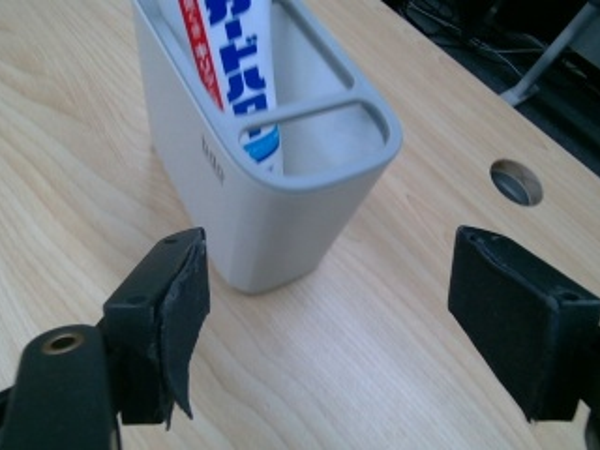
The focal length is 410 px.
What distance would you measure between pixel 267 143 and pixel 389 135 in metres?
0.070

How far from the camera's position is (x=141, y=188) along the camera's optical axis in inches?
10.19

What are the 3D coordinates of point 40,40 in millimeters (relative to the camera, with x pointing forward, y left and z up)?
(301, 195, 139)

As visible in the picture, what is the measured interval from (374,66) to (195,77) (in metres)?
0.258

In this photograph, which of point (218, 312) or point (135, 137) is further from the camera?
point (135, 137)

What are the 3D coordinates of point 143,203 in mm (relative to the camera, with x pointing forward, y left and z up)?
(254, 98, 14)

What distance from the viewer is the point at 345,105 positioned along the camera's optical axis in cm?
17.8

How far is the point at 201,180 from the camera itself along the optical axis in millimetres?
201

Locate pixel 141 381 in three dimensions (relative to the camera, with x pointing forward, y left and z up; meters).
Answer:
(0.066, 0.026, -0.026)

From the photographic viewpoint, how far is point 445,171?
1.100 ft

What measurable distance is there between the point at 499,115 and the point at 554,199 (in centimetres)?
9.8

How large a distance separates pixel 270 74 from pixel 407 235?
0.155m

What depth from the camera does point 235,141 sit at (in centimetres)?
15.6

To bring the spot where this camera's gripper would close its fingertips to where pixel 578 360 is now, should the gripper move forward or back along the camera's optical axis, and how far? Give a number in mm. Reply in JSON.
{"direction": "back", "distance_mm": 45}

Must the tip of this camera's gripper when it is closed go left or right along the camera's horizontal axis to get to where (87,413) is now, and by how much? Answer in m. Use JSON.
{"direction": "left", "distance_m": 0.033}

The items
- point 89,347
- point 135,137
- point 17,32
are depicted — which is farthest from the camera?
point 17,32

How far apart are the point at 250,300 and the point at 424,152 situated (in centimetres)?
19.7

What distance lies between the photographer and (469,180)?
0.336 meters

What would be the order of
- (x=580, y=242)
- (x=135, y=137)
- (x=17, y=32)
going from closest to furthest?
(x=135, y=137) → (x=17, y=32) → (x=580, y=242)

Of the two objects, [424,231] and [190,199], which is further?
[424,231]

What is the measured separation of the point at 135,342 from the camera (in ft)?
0.211

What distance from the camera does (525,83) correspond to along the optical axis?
1.553 metres

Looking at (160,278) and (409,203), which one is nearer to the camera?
(160,278)

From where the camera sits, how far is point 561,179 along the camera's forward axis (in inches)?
14.45

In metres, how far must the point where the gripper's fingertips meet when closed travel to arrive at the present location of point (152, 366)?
0.059

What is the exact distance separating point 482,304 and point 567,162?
373 mm

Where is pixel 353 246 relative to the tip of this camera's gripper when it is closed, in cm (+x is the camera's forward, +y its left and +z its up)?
(16.3, -2.8, -0.8)
